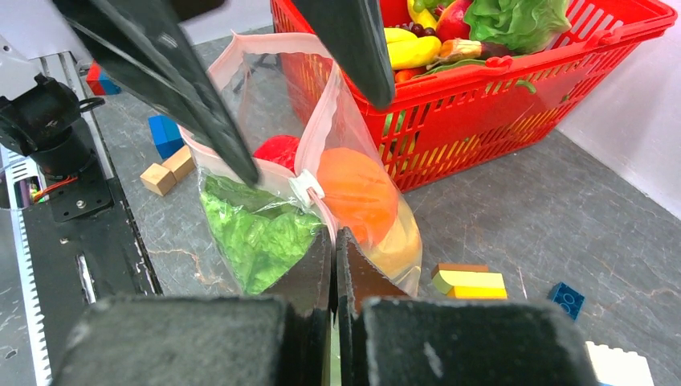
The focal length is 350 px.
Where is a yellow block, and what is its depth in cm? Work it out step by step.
Location: (447, 279)
Edge pixels: (433, 282), (503, 282)
Apparent span = 503 - 433 = 70 px
Real span ≈ 8.3 cm
Distance from the camera = focal length * real span / apparent span = 350 * 8.3 / 70 = 41.5 cm
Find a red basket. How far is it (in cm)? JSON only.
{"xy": [469, 112], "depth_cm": 39.2}
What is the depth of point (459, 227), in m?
0.502
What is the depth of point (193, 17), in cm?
14.6
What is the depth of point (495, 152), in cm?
54.7
